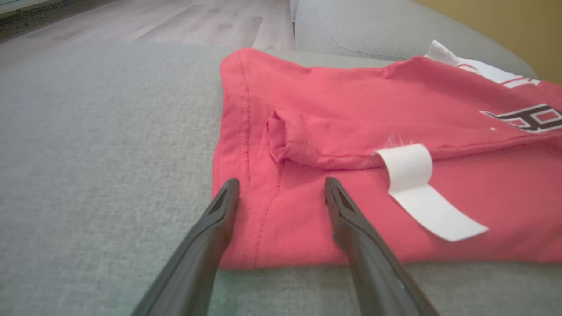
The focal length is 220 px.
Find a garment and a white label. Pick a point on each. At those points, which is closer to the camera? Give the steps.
Garment: pixel (311, 117), depth: about 14.2 cm
White label: pixel (408, 161), depth: about 11.2 cm
Compare the depths: 11.2 < 14.2
Closer: white label
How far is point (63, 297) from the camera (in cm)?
7.9
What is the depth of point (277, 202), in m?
0.105
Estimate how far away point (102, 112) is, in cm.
15.6
